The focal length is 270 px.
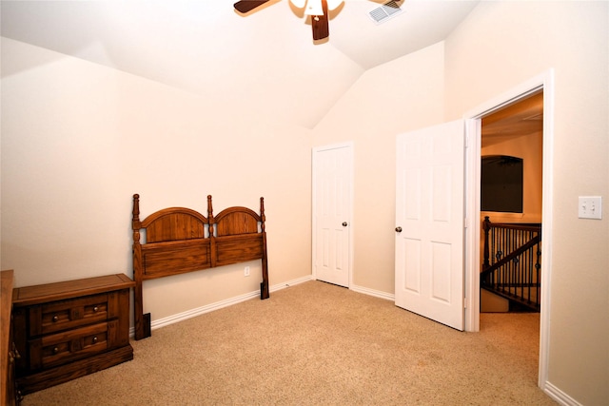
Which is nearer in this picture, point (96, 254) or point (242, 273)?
point (96, 254)

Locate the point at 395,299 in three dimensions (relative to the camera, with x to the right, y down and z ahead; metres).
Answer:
(1.07, 1.14, 3.23)

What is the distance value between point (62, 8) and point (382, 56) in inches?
121

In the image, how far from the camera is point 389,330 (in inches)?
104

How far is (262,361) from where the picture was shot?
2139 millimetres

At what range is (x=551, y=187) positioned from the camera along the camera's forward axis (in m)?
1.72

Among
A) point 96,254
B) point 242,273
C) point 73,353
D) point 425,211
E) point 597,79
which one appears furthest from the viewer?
point 242,273

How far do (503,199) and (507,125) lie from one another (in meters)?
2.00

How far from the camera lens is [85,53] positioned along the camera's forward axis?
2271 millimetres

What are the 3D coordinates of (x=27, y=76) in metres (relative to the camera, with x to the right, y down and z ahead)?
(-2.11, -0.96, 2.09)

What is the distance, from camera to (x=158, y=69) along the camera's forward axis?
8.59ft

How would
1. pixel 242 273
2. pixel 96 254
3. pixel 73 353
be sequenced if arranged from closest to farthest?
pixel 73 353 → pixel 96 254 → pixel 242 273

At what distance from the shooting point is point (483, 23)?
2.35m

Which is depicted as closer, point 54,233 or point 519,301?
point 54,233

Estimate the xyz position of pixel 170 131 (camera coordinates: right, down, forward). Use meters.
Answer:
(-1.38, -0.74, 2.83)

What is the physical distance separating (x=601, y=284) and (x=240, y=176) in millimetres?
3179

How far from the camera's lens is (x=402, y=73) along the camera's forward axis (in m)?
3.36

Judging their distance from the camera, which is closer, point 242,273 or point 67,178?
point 67,178

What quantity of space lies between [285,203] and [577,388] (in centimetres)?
321

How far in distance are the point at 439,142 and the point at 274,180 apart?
82.3 inches

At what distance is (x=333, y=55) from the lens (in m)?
3.29

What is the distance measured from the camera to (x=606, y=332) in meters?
1.41

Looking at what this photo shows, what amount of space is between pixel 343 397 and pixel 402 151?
2.47 m
